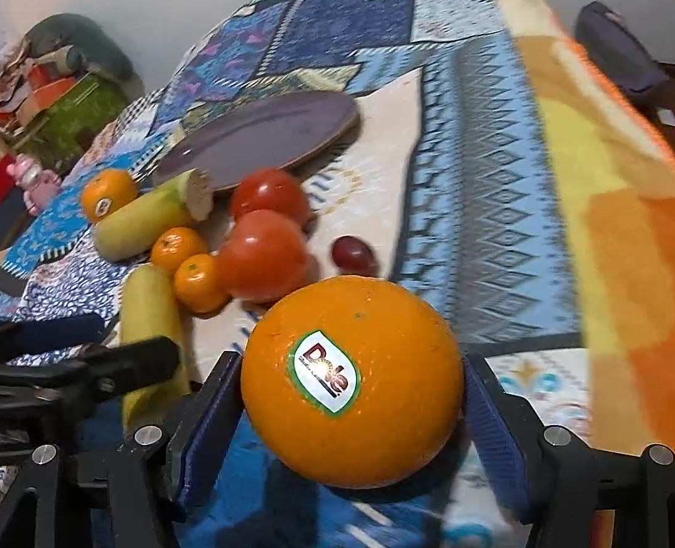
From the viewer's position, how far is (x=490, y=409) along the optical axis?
0.277ft

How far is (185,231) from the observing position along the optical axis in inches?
9.07

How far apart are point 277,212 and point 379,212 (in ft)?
0.191

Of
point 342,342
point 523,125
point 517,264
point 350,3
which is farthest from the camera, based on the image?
point 350,3

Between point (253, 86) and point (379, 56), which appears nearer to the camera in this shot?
point (379, 56)

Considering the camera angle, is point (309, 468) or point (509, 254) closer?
point (309, 468)

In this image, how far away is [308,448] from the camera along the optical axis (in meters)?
0.091

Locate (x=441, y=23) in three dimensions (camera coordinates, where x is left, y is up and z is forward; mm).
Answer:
(-135, 330, 414)

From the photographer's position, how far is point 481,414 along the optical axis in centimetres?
8.9

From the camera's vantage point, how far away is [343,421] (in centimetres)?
8.8

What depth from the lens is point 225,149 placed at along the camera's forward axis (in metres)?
0.349

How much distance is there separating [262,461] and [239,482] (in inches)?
0.51

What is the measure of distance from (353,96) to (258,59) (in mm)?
243

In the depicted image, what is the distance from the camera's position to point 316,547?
10.5 centimetres

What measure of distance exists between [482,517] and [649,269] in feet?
0.435

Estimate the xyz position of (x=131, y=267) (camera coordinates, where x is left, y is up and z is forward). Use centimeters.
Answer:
(15.5, 0.4, 25.9)

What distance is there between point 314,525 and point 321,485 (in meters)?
0.016

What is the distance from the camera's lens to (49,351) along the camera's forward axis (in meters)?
0.162

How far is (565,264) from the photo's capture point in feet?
0.500

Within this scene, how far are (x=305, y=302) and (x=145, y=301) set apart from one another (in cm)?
12.3

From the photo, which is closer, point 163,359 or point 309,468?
point 309,468

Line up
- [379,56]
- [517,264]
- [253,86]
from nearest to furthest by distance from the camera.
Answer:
[517,264], [379,56], [253,86]

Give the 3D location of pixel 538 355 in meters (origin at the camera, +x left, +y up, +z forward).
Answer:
(-0.076, -0.031, 0.129)
